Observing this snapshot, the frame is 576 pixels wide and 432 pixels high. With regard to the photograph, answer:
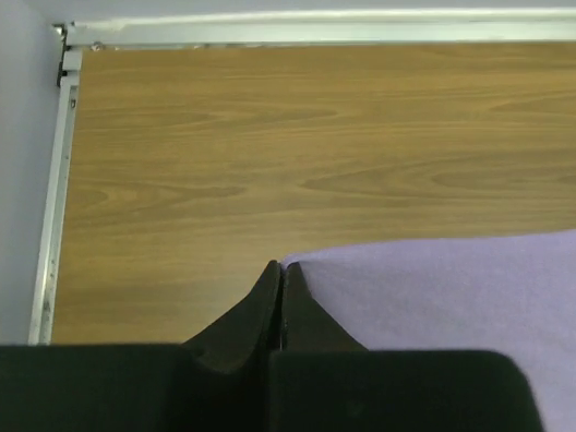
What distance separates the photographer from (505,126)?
385 millimetres

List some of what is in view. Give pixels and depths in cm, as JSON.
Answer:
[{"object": "wooden table", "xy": [332, 134], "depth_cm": 39.7}]

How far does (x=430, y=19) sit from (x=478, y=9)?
47 millimetres

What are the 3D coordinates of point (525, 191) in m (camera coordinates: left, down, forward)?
(-0.213, -0.022, 0.374)

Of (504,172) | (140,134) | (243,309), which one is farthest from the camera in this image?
(140,134)

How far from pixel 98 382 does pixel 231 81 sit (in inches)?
16.15

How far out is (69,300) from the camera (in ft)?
1.287

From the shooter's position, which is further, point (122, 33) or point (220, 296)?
point (122, 33)

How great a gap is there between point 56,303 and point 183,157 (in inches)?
6.97

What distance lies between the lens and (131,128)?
0.415 meters

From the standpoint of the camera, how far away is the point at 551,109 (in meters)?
0.384

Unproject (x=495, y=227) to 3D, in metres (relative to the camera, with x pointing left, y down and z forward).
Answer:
(-0.184, 0.010, 0.371)

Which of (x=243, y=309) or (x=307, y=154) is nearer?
(x=243, y=309)

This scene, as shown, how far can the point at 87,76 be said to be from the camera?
428 millimetres

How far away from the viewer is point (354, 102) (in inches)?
15.78

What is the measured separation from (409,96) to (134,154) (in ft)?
0.873

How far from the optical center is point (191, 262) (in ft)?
1.276

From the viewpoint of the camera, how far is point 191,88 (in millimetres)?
417
